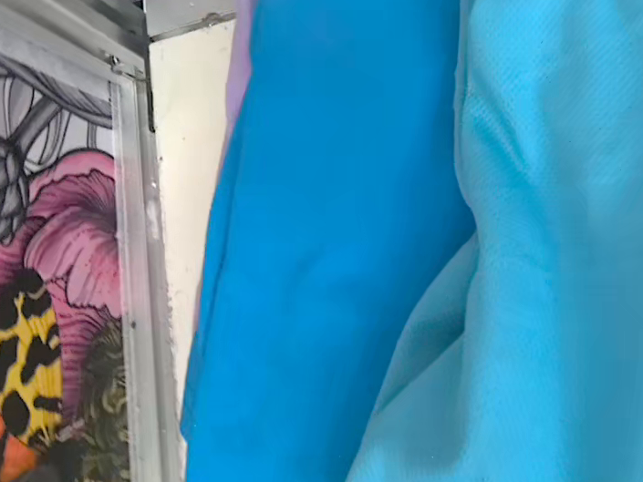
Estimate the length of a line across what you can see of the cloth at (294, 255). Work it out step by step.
Real span ≈ 8.6 cm
Endpoints: (206, 245), (437, 273)
Apparent span = √((437 − 206)² + (273 − 245)²) = 233 px
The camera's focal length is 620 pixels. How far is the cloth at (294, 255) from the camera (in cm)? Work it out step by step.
Distance = focal length × real span / apparent span = 620 × 8.6 / 233 = 22.9 cm
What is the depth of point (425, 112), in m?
0.209
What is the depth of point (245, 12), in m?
0.243
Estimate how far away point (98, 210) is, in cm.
32.3
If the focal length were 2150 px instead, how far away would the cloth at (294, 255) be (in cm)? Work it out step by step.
Distance = focal length × real span / apparent span = 2150 × 8.6 / 233 = 79.4 cm
